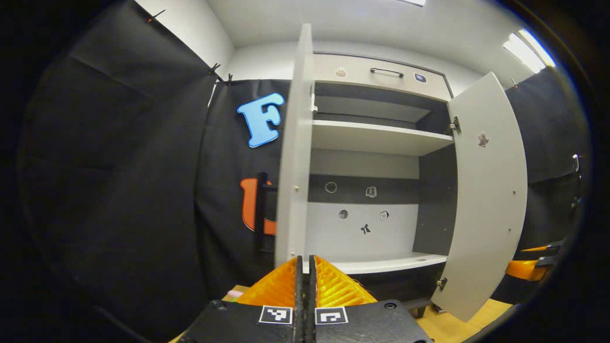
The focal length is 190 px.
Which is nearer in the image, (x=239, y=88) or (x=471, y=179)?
(x=471, y=179)

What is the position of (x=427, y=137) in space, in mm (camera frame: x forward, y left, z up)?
(469, -365, 119)

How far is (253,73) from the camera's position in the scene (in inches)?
61.21

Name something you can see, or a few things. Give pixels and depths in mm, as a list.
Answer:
- handle (387,71): 478 mm
- shoe cabinet (369,137): 528 mm

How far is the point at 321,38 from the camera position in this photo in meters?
1.584

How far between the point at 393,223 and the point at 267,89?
3.424 feet

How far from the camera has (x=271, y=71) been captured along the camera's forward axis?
1548 mm

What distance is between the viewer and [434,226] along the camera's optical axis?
547 mm

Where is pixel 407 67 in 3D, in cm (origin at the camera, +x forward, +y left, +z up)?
(49.2, -35.4, 42.2)

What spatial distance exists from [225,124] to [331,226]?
0.795 meters

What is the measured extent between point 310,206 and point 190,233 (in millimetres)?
586

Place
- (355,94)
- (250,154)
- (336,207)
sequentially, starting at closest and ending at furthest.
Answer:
(355,94), (336,207), (250,154)

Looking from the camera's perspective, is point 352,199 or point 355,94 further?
point 352,199

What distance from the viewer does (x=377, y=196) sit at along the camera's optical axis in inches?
27.85

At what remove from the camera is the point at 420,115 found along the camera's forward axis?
24.26 inches

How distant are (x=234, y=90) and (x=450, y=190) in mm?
1223

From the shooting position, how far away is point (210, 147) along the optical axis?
87.3 cm

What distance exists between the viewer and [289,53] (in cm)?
157.8
